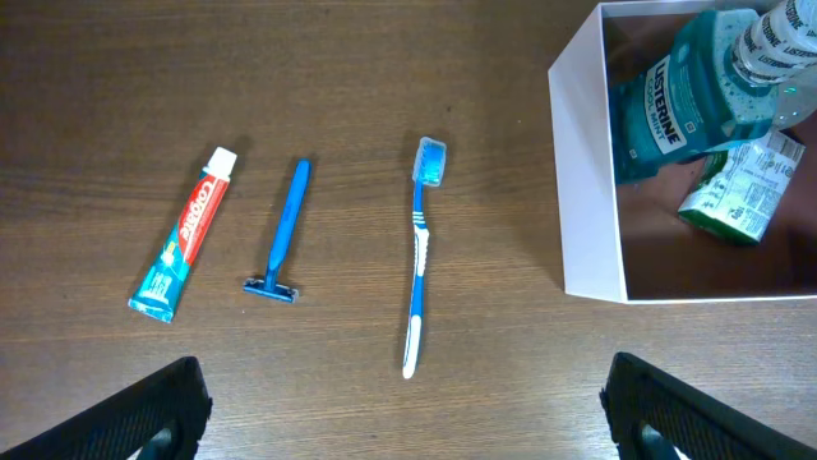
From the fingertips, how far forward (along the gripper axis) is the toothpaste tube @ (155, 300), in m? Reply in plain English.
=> Still 0.192 m.
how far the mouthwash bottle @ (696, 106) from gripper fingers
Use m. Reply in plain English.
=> It's 0.230 m.
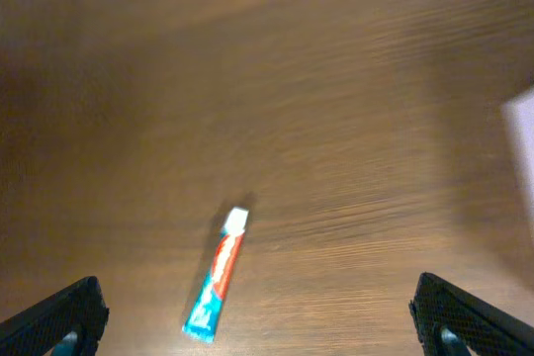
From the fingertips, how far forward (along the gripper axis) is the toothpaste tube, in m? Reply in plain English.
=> Still 0.160 m.
